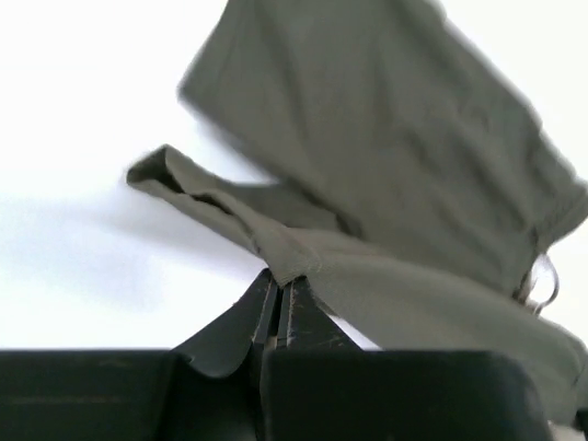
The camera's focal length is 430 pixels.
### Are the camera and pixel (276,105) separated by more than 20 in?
No.

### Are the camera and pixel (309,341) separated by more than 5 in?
No.

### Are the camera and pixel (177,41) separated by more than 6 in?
Yes.

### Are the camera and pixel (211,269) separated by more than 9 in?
Yes.

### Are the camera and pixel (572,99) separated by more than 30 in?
No.

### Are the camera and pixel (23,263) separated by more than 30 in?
No.

